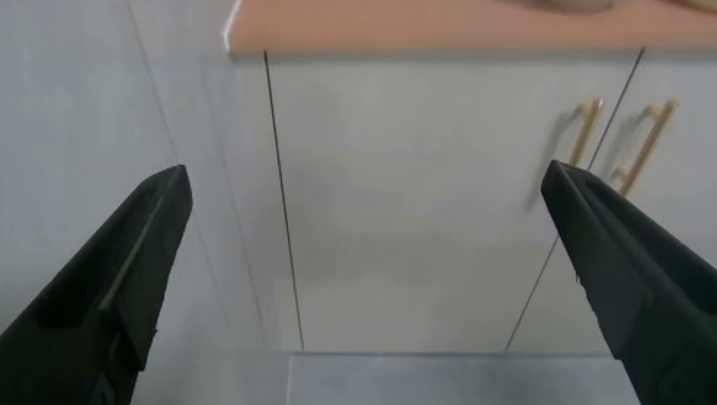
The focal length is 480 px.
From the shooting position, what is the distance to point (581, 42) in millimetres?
463

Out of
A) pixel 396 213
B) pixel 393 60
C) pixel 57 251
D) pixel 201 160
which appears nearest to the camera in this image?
pixel 57 251

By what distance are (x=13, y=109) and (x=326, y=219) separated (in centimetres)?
50.3

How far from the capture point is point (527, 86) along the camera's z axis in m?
0.510

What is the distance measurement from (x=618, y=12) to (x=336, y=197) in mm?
372

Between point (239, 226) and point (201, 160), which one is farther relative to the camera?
point (239, 226)

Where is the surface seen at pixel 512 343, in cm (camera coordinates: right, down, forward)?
(30.1, 27.4, 94.4)

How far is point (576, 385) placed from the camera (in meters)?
1.031

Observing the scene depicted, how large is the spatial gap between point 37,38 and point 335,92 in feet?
1.161

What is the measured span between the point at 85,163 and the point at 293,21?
0.965ft

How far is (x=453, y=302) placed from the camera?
2.696ft

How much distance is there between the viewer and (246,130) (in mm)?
517

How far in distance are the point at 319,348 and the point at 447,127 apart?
0.561m

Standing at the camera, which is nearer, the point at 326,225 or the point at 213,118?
the point at 213,118

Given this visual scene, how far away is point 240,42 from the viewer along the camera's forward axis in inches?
17.32

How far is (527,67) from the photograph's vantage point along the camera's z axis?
0.493 m

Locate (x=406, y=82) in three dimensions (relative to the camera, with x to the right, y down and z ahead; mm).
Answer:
(50, -125, 499)

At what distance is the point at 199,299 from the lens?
14.73 inches

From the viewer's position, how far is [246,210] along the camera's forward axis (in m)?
0.529

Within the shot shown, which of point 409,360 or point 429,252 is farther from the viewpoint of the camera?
point 409,360

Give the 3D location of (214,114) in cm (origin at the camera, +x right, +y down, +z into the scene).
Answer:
(-11.9, -7.3, 38.8)

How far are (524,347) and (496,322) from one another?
12.1 centimetres

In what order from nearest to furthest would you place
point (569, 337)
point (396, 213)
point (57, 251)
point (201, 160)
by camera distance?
point (57, 251)
point (201, 160)
point (396, 213)
point (569, 337)
